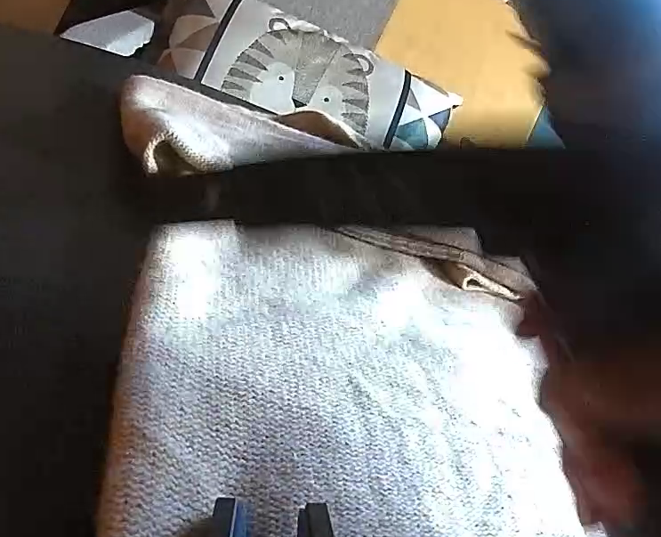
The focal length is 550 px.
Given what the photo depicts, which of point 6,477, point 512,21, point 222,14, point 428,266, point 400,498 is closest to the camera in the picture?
point 6,477

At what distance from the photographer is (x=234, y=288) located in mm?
191

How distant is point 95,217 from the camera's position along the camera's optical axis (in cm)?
20.7

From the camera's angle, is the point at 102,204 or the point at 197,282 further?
the point at 102,204

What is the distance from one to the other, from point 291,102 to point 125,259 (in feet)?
2.357

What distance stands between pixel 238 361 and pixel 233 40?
79.2 cm

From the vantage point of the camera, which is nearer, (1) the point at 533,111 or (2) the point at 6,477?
(2) the point at 6,477

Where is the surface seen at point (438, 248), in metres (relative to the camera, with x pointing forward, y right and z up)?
(0.291, 0.058, 0.011)

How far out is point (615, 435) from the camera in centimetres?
10.0

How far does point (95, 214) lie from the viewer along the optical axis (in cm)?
20.9

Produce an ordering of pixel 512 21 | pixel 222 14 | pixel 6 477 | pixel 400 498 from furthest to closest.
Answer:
pixel 512 21
pixel 222 14
pixel 400 498
pixel 6 477

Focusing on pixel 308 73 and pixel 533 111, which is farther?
pixel 533 111

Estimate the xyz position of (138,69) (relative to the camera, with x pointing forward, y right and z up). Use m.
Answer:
(0.434, -0.159, 0.178)

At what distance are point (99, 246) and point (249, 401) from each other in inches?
3.54

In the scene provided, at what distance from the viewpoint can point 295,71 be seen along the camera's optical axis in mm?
865

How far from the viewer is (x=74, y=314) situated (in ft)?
0.510

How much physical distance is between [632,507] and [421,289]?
16.9 centimetres

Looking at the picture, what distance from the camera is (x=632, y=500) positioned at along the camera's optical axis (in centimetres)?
9.9

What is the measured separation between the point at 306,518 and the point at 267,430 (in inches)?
1.51

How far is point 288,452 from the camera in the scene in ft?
0.458

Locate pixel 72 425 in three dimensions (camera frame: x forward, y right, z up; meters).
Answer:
(0.122, -0.065, -0.038)

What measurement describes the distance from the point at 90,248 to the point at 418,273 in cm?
16.0

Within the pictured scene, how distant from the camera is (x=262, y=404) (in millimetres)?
150
